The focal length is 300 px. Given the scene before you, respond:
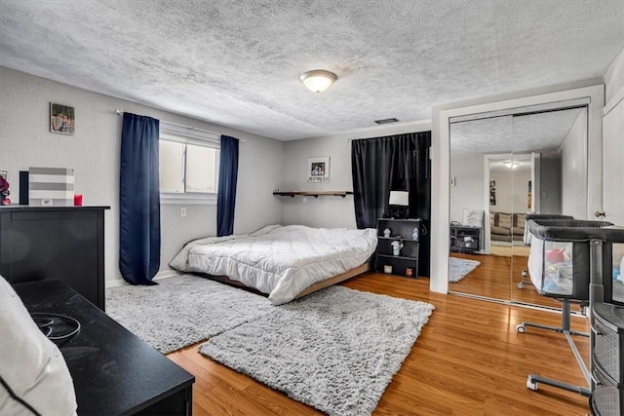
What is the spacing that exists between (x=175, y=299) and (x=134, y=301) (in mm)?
382

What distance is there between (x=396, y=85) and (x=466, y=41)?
88cm

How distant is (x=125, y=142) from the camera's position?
361cm

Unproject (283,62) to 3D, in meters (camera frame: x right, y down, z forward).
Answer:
(-0.24, -1.23, 2.57)

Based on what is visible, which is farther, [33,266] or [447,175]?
[447,175]

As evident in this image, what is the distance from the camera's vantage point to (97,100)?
11.2 ft

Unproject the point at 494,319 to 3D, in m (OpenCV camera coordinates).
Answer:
(1.72, 1.04, 2.86)

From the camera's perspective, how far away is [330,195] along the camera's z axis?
17.5ft

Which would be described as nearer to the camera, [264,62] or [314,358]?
[314,358]

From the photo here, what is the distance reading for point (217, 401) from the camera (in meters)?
1.62

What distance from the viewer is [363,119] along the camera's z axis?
14.1 ft

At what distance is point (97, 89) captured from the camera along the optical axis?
3277 millimetres

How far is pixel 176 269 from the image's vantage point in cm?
416

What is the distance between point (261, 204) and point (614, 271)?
4.63 m

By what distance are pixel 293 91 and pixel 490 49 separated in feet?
5.94

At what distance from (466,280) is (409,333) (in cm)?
163

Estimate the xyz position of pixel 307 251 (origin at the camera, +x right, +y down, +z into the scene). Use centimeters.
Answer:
(-5, 54, 374)

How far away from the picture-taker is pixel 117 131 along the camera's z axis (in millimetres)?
3611

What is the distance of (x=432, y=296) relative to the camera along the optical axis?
3.48 m

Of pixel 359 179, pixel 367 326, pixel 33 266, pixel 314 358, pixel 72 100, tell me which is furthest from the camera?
pixel 359 179

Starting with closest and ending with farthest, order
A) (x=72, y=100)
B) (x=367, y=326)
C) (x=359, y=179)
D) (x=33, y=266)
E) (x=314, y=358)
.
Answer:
(x=33, y=266)
(x=314, y=358)
(x=367, y=326)
(x=72, y=100)
(x=359, y=179)

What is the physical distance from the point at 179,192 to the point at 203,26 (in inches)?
106

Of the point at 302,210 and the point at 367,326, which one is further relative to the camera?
the point at 302,210
